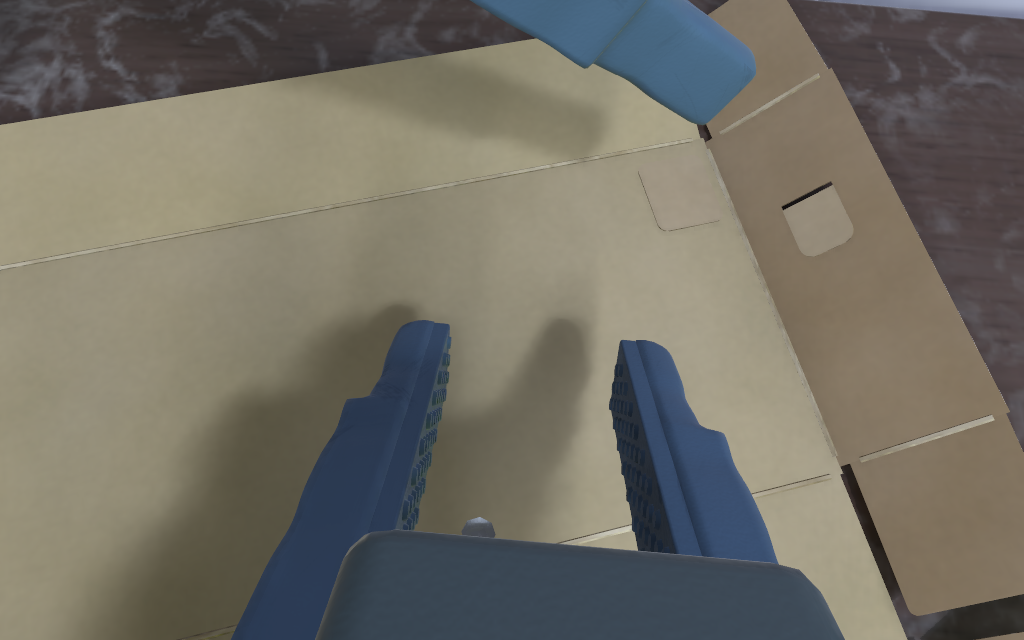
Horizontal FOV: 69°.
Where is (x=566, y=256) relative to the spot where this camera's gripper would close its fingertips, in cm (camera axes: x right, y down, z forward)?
(1.3, -3.0, 6.6)

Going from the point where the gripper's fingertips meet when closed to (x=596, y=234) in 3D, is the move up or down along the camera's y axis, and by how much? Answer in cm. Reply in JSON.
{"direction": "up", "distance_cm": 3.7}

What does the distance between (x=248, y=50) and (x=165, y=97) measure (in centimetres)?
3.2

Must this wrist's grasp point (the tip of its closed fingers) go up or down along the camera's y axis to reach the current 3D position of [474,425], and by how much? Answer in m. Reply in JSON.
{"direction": "down", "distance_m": 0.020}

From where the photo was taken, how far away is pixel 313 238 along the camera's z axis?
0.234 metres

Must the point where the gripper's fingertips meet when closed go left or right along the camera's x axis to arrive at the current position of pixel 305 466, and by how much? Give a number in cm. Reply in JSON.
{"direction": "left", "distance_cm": 6.1}

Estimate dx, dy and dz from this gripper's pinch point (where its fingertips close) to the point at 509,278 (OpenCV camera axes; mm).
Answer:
(-5, -23, 63)

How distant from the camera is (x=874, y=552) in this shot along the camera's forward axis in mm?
206

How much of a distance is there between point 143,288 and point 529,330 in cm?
11.6

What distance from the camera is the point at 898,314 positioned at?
0.687 feet

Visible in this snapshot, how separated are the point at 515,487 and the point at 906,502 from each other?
10.4 centimetres

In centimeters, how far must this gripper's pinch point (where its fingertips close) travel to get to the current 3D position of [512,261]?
7.1

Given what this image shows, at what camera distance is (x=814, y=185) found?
9.04 inches

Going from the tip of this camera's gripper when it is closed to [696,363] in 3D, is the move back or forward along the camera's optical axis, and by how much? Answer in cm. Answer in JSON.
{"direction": "forward", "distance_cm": 5.4}

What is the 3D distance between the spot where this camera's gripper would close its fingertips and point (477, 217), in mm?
84

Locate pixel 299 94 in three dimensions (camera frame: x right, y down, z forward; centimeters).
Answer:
(-6.8, -7.2, 24.1)

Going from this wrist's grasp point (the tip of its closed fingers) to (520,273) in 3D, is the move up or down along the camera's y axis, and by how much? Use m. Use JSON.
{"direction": "up", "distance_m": 0.024}

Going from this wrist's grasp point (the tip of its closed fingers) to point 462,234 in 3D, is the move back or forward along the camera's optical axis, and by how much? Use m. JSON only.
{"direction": "forward", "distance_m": 0.068}

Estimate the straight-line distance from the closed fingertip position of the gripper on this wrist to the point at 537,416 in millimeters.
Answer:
49

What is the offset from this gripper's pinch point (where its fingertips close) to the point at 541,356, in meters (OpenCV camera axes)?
(0.004, 0.001, 0.053)
